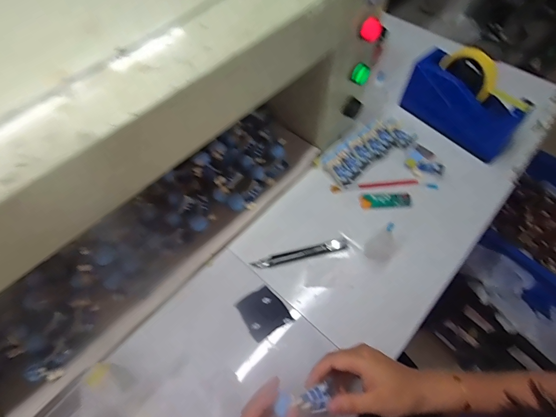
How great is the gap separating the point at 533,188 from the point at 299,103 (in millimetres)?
901

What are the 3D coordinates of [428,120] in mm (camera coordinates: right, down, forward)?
(285, -166, 638)

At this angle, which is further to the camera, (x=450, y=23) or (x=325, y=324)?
(x=450, y=23)

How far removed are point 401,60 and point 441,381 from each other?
68.2 centimetres

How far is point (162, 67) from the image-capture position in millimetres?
293

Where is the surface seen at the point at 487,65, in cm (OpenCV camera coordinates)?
(33.1, -22.6, 53.4)

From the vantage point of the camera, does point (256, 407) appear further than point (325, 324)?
No

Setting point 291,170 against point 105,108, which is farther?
point 291,170

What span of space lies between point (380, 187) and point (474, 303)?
0.528m

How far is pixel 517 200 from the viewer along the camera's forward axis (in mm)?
1006

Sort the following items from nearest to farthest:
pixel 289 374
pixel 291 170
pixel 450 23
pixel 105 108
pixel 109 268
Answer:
pixel 105 108, pixel 289 374, pixel 109 268, pixel 291 170, pixel 450 23

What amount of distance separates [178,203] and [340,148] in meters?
0.279

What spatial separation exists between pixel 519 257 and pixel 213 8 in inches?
34.34

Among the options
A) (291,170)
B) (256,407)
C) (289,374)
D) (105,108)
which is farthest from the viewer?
(291,170)

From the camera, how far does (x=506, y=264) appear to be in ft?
2.711

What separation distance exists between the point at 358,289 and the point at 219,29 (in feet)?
1.215

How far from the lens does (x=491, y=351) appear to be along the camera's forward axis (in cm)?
91.1

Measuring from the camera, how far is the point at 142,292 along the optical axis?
0.459 meters

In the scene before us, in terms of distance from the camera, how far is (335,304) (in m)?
0.469

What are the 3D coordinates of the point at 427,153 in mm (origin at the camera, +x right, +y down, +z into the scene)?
(261, -96, 590)

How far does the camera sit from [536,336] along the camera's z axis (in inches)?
30.20

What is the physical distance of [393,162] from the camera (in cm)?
57.9

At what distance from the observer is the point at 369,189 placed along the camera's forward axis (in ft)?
1.801
